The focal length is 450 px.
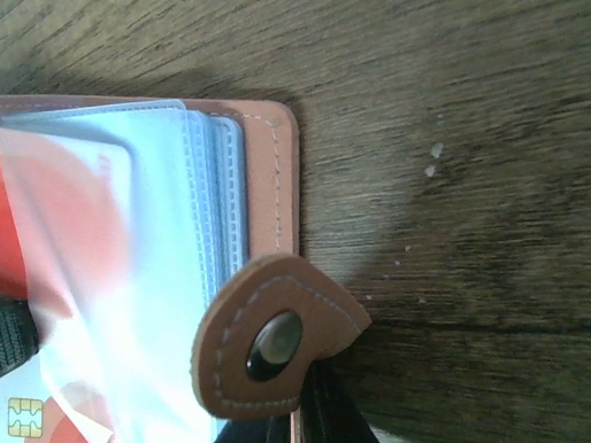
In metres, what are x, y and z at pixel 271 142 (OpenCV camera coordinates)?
(-0.004, -0.014, 0.082)

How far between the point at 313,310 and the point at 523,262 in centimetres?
3.2

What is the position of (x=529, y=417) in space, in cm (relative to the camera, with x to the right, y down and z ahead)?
(3.9, 3.2, 7.4)

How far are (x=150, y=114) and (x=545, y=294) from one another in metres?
0.077

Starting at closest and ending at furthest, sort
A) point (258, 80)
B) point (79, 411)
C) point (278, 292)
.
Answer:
point (278, 292)
point (258, 80)
point (79, 411)

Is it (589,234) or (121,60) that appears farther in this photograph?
(121,60)

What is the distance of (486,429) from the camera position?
78mm

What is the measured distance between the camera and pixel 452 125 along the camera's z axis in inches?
2.63

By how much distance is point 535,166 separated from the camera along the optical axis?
6.3 cm

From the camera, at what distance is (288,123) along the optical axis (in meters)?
0.079

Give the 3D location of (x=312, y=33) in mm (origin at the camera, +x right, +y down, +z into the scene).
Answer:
(3, -31, 74)

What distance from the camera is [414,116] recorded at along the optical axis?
0.069 m

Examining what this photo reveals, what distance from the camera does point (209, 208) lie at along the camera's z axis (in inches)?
3.36

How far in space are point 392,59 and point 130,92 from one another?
61 mm

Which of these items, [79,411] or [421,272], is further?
[79,411]

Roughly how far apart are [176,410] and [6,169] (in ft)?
0.226

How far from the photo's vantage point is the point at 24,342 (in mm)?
108

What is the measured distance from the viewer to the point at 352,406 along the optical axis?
71mm

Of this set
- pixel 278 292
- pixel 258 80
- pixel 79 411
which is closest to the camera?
pixel 278 292

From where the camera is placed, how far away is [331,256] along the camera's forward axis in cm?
8.5

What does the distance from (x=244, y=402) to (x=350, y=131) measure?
0.046 meters
